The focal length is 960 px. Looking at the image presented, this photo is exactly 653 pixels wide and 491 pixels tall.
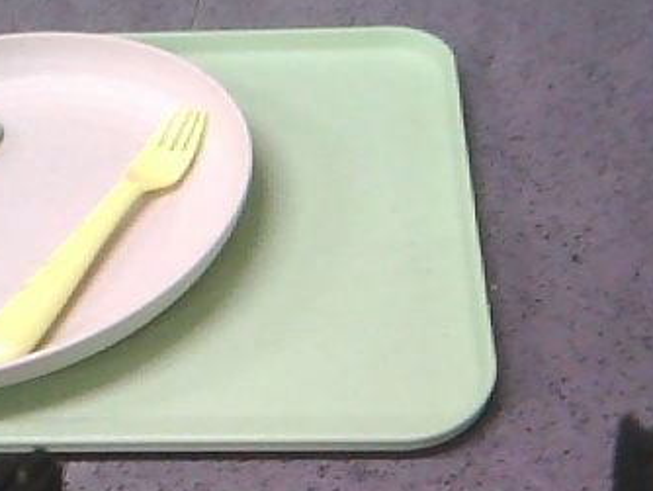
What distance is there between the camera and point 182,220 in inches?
16.54

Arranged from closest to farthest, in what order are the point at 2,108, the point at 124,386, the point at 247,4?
the point at 124,386 < the point at 2,108 < the point at 247,4

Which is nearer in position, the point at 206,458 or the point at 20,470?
the point at 20,470

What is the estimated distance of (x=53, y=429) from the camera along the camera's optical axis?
337mm

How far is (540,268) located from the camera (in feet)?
1.280

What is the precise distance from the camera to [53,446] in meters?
0.330

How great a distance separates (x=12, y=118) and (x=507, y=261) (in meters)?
0.251

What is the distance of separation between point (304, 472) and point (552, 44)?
293 millimetres

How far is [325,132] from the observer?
1.518ft

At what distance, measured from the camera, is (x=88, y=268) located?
397 millimetres

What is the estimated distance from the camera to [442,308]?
0.373 metres

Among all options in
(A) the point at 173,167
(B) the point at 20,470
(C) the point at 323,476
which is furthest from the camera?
(A) the point at 173,167

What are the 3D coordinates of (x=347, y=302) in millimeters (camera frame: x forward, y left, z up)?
(379, -8, -22)

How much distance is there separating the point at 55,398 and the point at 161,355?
0.041 meters

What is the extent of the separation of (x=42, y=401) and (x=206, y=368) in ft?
0.198

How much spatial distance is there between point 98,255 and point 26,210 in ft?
0.158

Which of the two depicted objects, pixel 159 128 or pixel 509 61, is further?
pixel 509 61

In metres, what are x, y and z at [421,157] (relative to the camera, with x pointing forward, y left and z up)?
(0.443, -0.044, 0.040)

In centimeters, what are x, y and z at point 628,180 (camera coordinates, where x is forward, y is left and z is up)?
(42.8, -13.3, 2.8)

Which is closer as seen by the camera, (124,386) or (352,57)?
(124,386)

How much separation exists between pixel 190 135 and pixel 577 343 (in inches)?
8.03

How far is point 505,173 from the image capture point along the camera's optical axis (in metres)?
0.436

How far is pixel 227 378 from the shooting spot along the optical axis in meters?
0.353
